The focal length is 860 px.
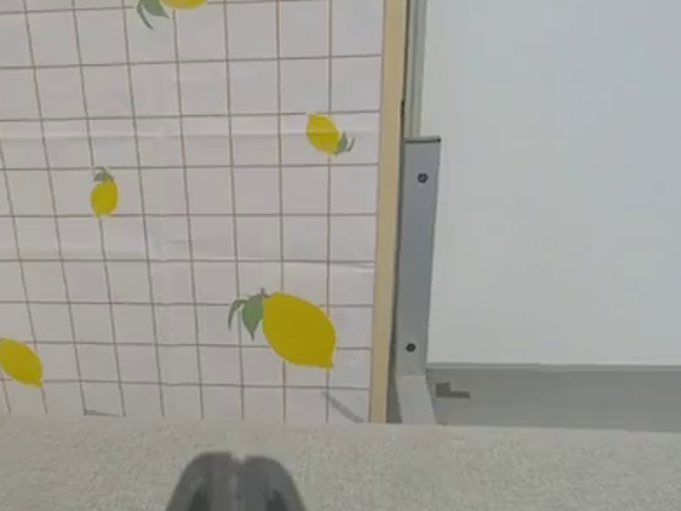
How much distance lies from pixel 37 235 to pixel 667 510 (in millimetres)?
737

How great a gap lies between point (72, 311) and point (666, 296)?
2.350 ft

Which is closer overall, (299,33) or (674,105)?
(299,33)

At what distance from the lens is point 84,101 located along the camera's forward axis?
2.896 ft

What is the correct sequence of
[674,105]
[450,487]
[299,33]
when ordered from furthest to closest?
[674,105] → [299,33] → [450,487]

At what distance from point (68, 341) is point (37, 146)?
0.225 metres

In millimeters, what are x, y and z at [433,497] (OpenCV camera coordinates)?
(42, 107, 379)

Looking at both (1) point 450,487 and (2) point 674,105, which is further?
(2) point 674,105

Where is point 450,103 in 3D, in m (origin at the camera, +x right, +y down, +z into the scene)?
(0.122, -0.168, 1.053)

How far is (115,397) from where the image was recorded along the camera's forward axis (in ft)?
3.194

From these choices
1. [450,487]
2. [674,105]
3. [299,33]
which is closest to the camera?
[450,487]

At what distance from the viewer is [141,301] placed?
3.116ft

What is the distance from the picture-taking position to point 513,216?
1092 mm

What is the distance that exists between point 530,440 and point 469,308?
684 millimetres

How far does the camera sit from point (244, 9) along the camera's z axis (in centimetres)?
85.5

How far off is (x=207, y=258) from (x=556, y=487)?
1.955 ft

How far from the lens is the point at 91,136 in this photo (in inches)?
35.21

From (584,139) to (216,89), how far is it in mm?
439

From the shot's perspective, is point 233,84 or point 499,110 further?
point 499,110

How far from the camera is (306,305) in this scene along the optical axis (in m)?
0.944

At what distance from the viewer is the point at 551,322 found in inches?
44.65

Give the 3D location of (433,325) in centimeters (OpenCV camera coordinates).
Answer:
(11.9, 9.4, 113.9)

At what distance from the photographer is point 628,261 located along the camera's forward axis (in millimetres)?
1106
